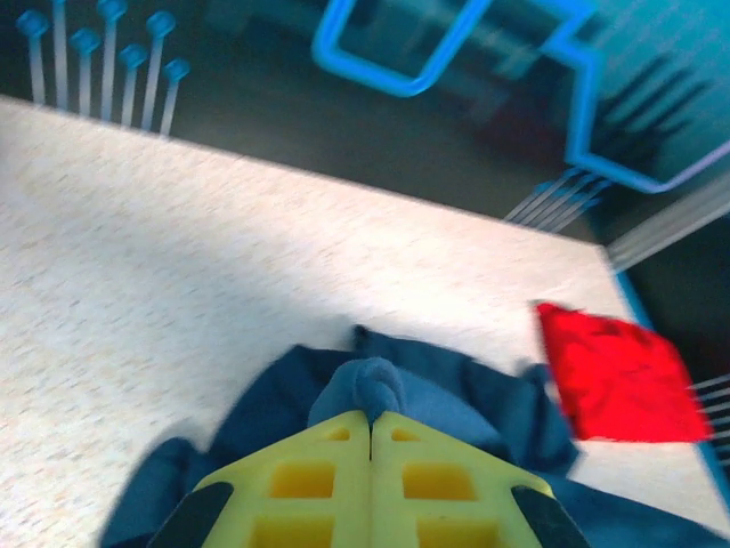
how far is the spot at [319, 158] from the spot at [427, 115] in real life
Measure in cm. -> 13 centimeters
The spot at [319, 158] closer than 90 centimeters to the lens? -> yep
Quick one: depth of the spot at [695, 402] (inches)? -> 25 inches
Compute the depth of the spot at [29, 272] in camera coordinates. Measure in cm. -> 34 centimeters
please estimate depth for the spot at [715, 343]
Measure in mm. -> 681 millimeters
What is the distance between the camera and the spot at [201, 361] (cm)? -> 37 centimeters
